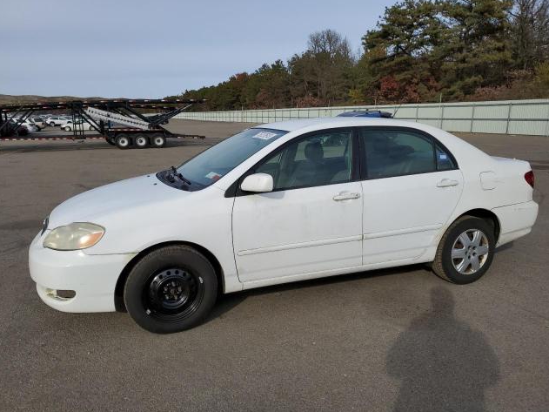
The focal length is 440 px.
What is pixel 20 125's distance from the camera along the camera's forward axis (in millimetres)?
21031

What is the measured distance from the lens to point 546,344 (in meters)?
3.16

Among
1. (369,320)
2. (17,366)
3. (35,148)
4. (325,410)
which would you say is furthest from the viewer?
(35,148)

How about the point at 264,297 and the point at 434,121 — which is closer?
the point at 264,297

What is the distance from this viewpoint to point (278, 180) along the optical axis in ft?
11.8

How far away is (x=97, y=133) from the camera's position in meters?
22.7

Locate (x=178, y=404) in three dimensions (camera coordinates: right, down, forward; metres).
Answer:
(-0.56, 1.16, 2.60)

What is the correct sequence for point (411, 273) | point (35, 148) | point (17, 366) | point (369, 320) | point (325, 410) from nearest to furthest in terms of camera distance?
point (325, 410) < point (17, 366) < point (369, 320) < point (411, 273) < point (35, 148)

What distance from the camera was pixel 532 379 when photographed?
109 inches

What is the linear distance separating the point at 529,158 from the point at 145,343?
49.7 ft

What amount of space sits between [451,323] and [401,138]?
1652 mm

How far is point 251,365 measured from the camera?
117 inches

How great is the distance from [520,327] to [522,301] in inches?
21.4

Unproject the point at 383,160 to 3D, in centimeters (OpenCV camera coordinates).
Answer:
(96, -40, 393)

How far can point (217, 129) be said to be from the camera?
43638 mm

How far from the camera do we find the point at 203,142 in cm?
2637

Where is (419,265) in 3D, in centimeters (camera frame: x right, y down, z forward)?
(156, 63, 477)

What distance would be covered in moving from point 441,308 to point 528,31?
149ft

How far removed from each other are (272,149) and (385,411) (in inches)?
81.5

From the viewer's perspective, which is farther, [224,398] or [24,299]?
[24,299]

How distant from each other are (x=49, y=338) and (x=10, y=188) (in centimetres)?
843

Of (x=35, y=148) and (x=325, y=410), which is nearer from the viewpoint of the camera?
(x=325, y=410)

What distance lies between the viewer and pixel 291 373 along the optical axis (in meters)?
2.88
